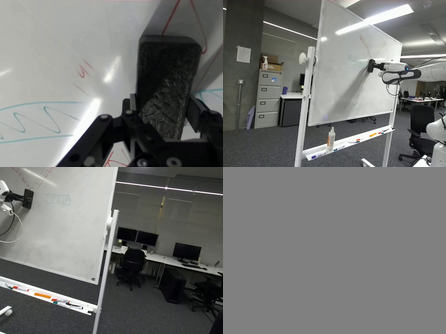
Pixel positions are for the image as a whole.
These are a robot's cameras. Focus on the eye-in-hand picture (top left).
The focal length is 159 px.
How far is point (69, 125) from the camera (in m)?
0.22
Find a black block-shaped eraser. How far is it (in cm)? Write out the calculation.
Pixel: (166, 69)
Endpoints: (136, 83), (191, 89)
Apparent size = √((191 − 136)² + (89 − 83)²) = 55 px
True size ≈ 4.9 cm
Depth = focal length × true size / apparent size = 159 × 4.9 / 55 = 14.2 cm
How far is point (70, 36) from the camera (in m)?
0.16
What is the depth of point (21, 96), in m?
0.20
